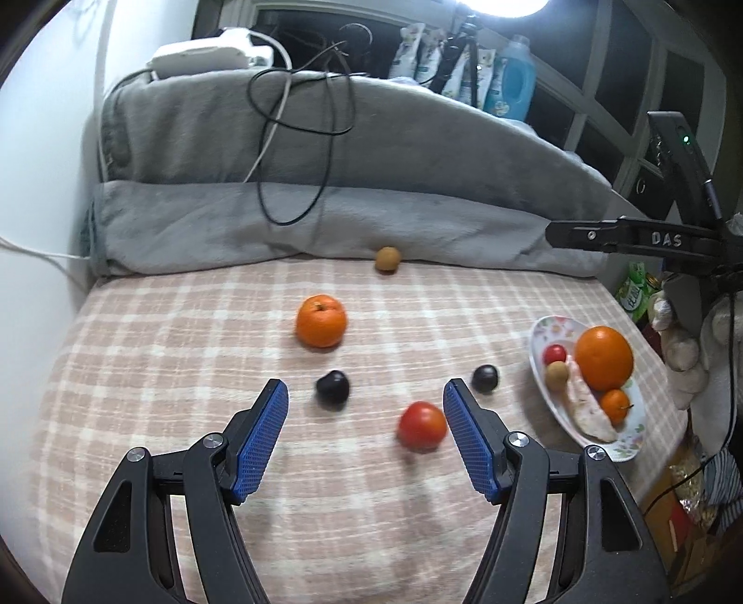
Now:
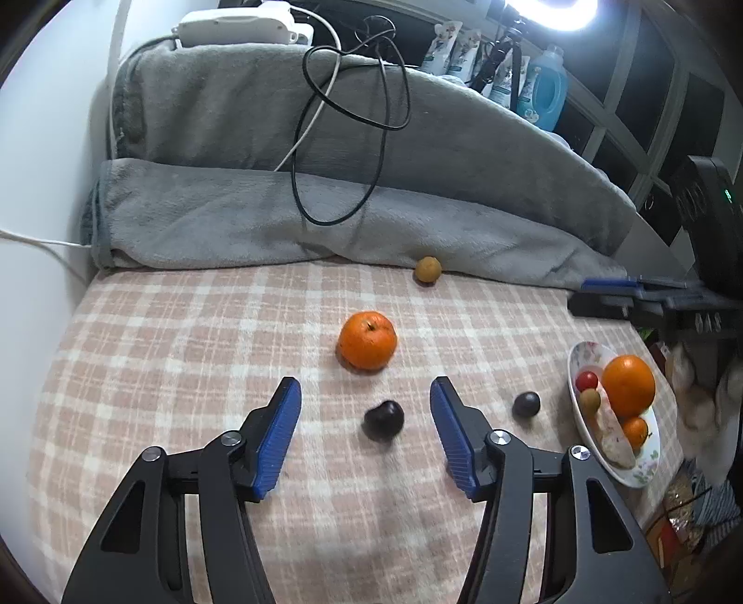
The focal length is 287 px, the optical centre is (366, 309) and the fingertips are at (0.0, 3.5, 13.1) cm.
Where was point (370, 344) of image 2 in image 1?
[319, 322]
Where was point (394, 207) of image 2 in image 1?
[349, 204]
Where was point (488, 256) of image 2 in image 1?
[449, 242]
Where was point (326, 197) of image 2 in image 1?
[287, 201]
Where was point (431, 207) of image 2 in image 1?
[387, 201]
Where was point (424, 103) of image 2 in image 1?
[371, 107]
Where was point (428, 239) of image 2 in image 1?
[385, 231]
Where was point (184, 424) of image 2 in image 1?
[164, 397]
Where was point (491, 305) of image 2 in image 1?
[453, 289]
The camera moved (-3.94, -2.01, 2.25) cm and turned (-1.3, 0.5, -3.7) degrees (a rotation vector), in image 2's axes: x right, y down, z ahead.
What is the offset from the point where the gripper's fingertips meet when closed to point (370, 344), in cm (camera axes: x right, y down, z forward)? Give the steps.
In image 1: (319, 322)
Lens distortion: small
Without the rotation = (319, 322) rotated by (1.3, -0.5, 3.7) degrees = (316, 312)
Shift in x = 316 - 370 = -54 px
Pixels from centre = 316 - 366 = -50 px
Depth = (focal length * move right - pixels from centre * move ahead) / shift = (287 * (-3.94) - (-50) * 2.25) / (-54) = (-1130.78 - (-112.5)) / (-54) = -1018.28 / (-54) = 18.9 cm
Right of the camera = (x - centre x) * depth / focal length = (370 - 366) * 18.9 / 287 = 0.3 cm
Down from the camera = (y - centre y) * depth / focal length = (344 - 309) * 18.9 / 287 = 2.3 cm
Offset = (right, down, depth) - fingertips = (0.3, 2.3, 18.9) - (0.0, 3.5, 13.1) = (0.3, -1.2, 5.8) cm
If I closed now, would that point be between the fingertips? no
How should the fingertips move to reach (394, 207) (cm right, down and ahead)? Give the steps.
In image 1: (349, 204)
Lens distortion: small
Without the rotation = (349, 204) rotated by (1.3, -0.5, 3.7) degrees = (353, 196)
Shift in x = 353 - 394 = -41 px
Pixels from centre = 353 - 366 = -13 px
Depth = (focal length * move right - pixels from centre * move ahead) / shift = (287 * (-3.94) - (-13) * 2.25) / (-41) = (-1130.78 - (-29.25)) / (-41) = -1101.53 / (-41) = 26.9 cm
Right of the camera: about 2.8 cm
Down from the camera: about -10.0 cm
Offset = (right, down, depth) - fingertips = (2.8, -10.0, 26.9) - (0.0, 3.5, 13.1) = (2.8, -13.5, 13.8) cm
If I closed now, would that point be between the fingertips? no
